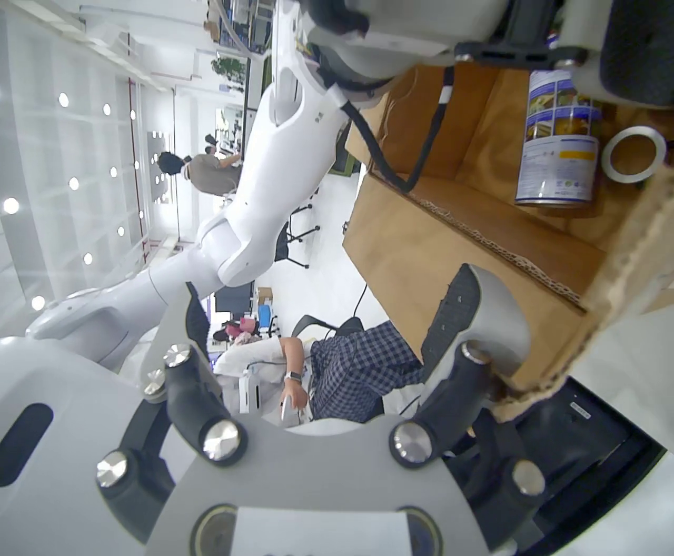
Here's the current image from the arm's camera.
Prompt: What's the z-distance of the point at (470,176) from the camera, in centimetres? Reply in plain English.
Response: The distance between the lens and the point at (470,176) is 36.8 cm.

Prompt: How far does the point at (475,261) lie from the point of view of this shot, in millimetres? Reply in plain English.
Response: In this image, the depth of the point at (475,261) is roughly 197 mm.

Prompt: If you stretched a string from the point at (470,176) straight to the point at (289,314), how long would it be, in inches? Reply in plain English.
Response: The distance from the point at (470,176) to the point at (289,314) is 139.2 in.

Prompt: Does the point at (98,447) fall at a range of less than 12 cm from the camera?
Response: No.

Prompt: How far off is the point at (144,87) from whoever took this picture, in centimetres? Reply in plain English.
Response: Seen from the camera, the point at (144,87) lies at a depth of 521.8 cm.

